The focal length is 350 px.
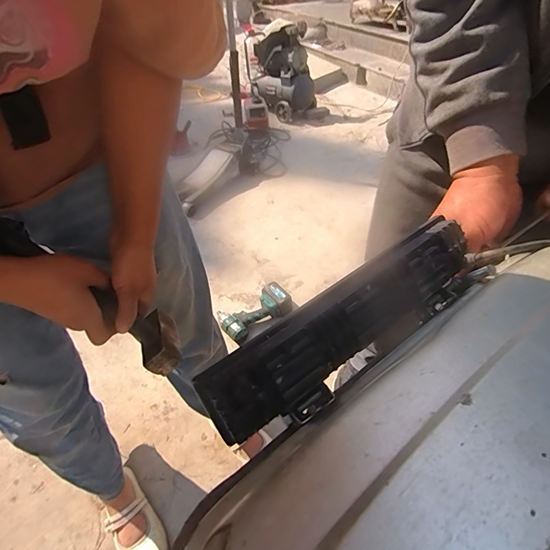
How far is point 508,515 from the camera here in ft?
0.483

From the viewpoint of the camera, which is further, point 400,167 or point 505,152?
point 400,167

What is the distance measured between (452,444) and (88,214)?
45.6 cm

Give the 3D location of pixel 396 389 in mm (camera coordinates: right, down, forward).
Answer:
(77, 72, 223)

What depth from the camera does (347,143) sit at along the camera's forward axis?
87.45 inches

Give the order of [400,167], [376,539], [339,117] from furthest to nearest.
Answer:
[339,117], [400,167], [376,539]

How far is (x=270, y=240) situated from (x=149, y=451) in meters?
0.937

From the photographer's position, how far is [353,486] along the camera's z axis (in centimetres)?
17.9

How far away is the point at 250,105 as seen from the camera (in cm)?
235.1

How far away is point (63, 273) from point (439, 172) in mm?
527

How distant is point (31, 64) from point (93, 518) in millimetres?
984

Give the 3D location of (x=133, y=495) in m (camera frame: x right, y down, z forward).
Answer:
(-0.324, 0.504, 0.806)

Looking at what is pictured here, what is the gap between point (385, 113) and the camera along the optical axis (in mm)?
2450

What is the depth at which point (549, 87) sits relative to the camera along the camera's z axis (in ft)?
1.195

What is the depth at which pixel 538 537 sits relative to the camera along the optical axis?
0.458 ft

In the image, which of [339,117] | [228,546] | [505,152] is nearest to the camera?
[228,546]

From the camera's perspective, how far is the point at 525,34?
333 mm

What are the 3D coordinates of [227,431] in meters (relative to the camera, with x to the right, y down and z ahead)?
(-0.033, 0.109, 0.247)

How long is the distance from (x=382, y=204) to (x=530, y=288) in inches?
16.30

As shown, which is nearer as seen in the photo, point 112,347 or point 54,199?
point 54,199

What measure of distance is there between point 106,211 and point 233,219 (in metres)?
1.244

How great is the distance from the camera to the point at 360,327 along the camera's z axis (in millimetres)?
285

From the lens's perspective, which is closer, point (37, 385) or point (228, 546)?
point (228, 546)
